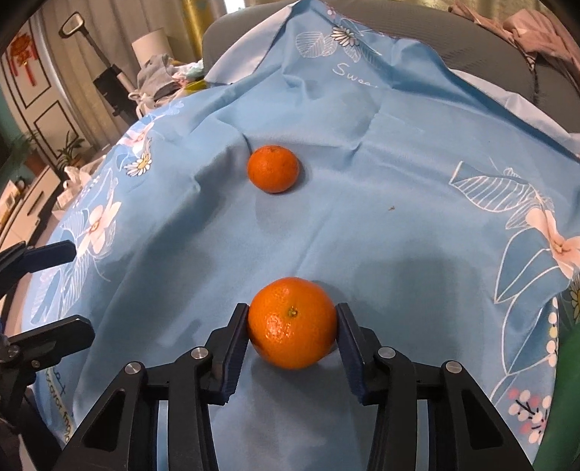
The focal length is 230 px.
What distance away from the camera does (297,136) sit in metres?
0.19

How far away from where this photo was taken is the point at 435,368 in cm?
6.5

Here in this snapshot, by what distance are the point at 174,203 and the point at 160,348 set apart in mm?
112

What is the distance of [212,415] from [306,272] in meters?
0.11

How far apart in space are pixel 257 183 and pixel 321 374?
5.63 inches

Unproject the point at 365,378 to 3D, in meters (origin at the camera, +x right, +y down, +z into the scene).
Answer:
(0.025, 0.048, 0.065)

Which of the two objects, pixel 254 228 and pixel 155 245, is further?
pixel 254 228

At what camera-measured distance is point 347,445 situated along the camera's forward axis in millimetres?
83

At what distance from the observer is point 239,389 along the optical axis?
11.1 centimetres

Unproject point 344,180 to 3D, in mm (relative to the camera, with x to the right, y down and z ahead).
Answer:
(46, -47, 189)

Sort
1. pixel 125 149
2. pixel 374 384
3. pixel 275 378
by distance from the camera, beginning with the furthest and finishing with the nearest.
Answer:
pixel 125 149 > pixel 275 378 > pixel 374 384

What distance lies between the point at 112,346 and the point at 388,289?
0.19 metres

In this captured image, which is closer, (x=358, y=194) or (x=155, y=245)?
(x=155, y=245)

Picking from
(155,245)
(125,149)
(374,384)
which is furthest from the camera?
(125,149)

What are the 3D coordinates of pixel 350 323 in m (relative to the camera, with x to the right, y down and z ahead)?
(0.026, 0.038, 0.095)

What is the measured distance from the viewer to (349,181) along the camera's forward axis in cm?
18.8

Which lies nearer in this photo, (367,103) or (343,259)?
(343,259)

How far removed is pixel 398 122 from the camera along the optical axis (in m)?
0.23

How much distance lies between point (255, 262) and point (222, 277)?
0.087 ft

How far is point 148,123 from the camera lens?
0.36m

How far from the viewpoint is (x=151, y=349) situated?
0.419 feet

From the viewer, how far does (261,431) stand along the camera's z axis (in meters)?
0.09

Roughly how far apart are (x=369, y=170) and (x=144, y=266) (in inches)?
7.36
